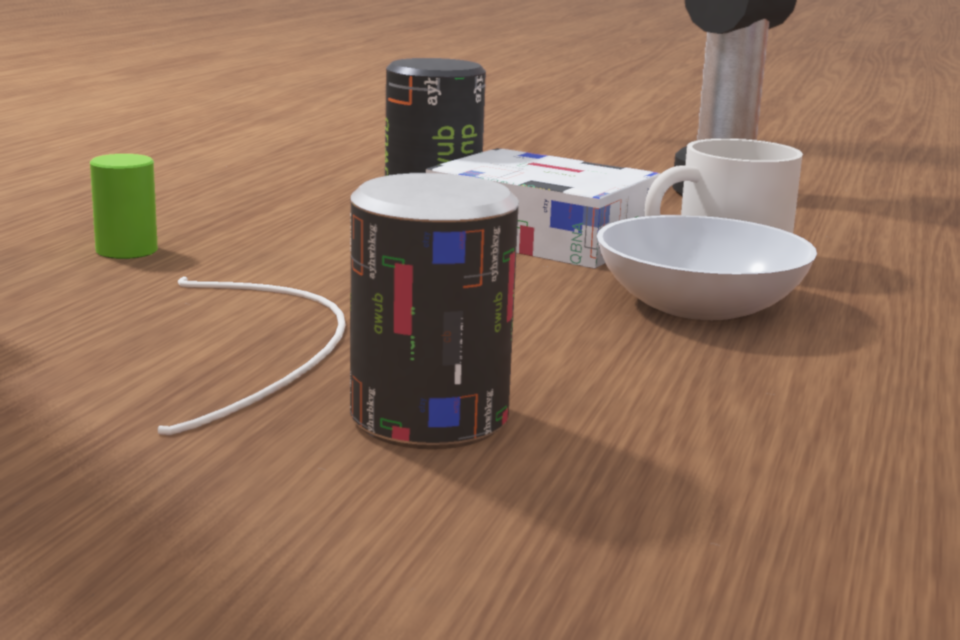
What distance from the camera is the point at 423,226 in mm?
533

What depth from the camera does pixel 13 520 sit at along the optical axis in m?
0.494

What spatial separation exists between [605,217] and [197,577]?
455mm

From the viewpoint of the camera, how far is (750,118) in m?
1.027

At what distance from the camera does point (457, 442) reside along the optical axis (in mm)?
567

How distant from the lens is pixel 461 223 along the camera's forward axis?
1.752ft

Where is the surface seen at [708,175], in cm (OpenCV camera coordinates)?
(14.8, -9.4, 83.4)

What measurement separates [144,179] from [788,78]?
1149mm

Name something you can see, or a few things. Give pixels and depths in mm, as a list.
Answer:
- bowl (704, 253): 823 mm
- cylinder (124, 206): 817 mm

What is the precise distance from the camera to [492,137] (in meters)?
1.269

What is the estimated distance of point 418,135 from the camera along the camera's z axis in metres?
0.932

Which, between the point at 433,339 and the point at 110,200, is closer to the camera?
the point at 433,339

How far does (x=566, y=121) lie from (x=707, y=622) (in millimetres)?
978

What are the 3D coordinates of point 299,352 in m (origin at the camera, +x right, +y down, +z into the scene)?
(-0.095, 0.017, 0.679)

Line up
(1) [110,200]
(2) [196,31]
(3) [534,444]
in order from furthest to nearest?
(2) [196,31]
(1) [110,200]
(3) [534,444]

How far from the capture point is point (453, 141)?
0.935m

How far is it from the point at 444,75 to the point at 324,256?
0.167 metres

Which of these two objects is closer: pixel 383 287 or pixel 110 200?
pixel 383 287
